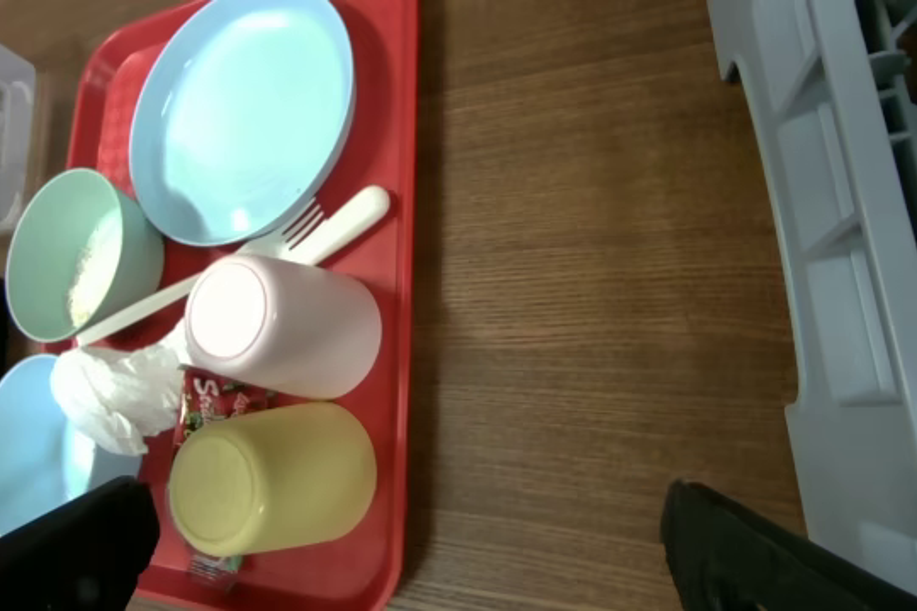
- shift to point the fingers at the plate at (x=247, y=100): left: 11.5 cm / up: 4.1 cm
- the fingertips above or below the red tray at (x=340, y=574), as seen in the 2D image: above
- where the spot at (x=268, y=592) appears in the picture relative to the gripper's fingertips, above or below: below
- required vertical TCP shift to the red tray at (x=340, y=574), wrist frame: down: 18.3 cm
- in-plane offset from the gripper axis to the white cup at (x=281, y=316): left: 5.6 cm / down: 3.3 cm
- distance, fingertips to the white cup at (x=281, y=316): 15.8 cm
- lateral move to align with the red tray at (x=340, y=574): left: 3.8 cm
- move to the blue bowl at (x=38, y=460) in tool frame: left: 26.4 cm / down: 19.0 cm / forward: 23.1 cm
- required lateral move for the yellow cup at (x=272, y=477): left
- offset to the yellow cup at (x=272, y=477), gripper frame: left: 5.8 cm / down: 9.0 cm / forward: 10.7 cm
